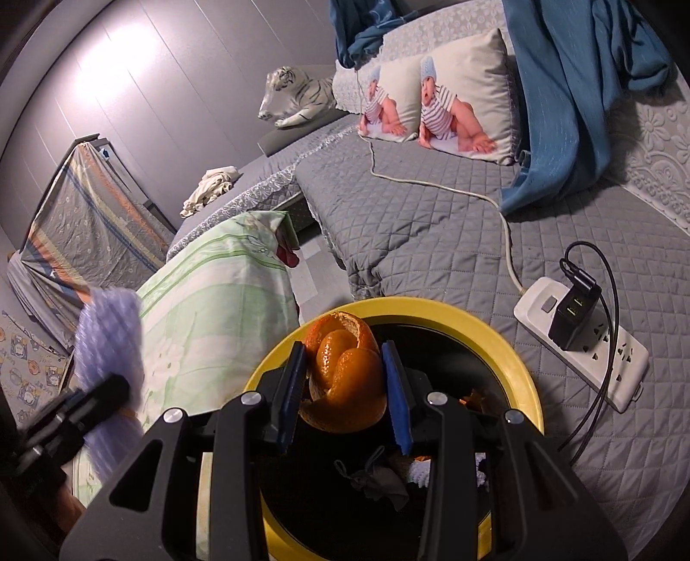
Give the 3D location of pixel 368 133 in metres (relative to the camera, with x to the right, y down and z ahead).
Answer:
(0.101, -0.644, 1.032)

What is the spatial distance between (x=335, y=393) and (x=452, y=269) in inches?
13.07

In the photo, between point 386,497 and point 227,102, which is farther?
point 227,102

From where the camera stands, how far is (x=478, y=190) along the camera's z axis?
0.498 meters

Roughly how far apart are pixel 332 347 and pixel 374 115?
1095 mm

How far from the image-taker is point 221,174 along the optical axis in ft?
5.357

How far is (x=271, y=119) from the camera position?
67.71 inches

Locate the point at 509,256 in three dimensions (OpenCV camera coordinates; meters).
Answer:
(0.245, -0.035, 0.339)

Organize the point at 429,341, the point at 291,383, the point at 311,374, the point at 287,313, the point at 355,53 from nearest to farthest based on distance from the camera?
the point at 291,383 → the point at 311,374 → the point at 429,341 → the point at 287,313 → the point at 355,53

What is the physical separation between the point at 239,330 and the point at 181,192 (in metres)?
2.243

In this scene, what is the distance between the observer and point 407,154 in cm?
76.6

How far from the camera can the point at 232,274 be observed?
450 millimetres

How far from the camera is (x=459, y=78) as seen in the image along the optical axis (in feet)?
1.666

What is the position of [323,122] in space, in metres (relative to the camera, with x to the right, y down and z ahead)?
(-0.160, -1.180, 1.732)

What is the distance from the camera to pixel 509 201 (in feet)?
1.226

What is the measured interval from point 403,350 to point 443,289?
0.144 meters

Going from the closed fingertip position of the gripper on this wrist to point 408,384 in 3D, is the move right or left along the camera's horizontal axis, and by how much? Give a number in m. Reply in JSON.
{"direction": "right", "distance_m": 0.021}

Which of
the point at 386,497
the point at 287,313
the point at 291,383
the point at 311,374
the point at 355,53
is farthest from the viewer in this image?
the point at 355,53

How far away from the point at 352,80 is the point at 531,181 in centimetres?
155.6

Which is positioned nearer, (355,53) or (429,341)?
(429,341)

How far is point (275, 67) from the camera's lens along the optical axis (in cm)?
160.5

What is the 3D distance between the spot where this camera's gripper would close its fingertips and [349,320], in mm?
17

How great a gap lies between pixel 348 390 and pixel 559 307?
0.221 m

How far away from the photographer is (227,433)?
0.060 m

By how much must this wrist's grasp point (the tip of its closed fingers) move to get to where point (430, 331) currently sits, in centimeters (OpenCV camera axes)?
(7.9, 1.1, 10.7)

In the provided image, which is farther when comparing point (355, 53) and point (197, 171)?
point (197, 171)

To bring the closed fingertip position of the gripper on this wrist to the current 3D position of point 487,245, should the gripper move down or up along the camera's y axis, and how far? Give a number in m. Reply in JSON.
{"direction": "up", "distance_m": 0.092}
